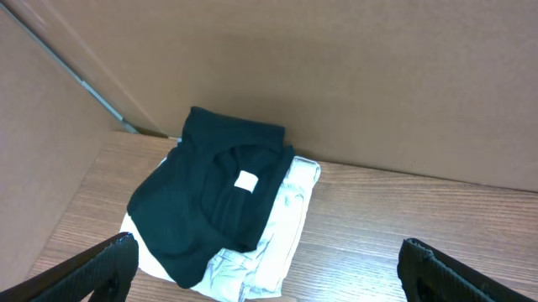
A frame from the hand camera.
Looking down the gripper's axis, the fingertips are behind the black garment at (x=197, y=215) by 8.9 inches.
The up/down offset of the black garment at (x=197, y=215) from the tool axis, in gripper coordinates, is 6.7 inches down.
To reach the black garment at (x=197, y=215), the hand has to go left.
